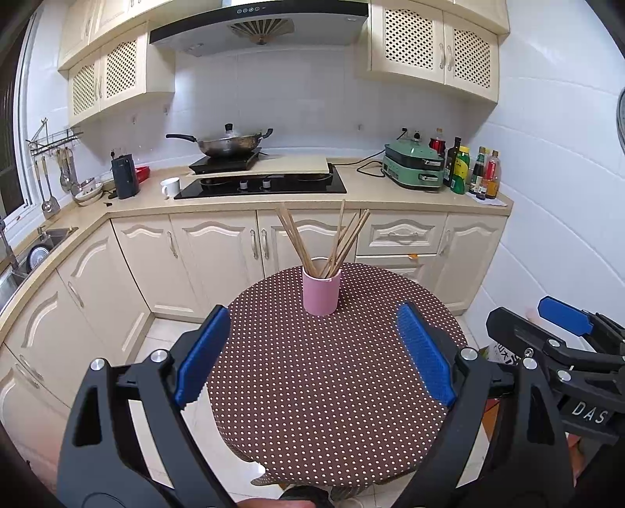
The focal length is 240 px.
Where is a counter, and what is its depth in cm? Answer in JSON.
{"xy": [391, 195], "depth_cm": 95.2}
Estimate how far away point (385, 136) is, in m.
1.30
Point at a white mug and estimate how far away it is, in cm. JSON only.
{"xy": [171, 187], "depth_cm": 92.6}
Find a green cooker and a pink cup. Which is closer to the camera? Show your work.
Green cooker: pixel (414, 166), depth ≈ 96.8 cm
Pink cup: pixel (321, 291), depth ≈ 49.0 cm
Depths: 49.0 < 96.8
Closer: pink cup
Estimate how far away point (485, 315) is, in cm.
109.2
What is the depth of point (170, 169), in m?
1.36
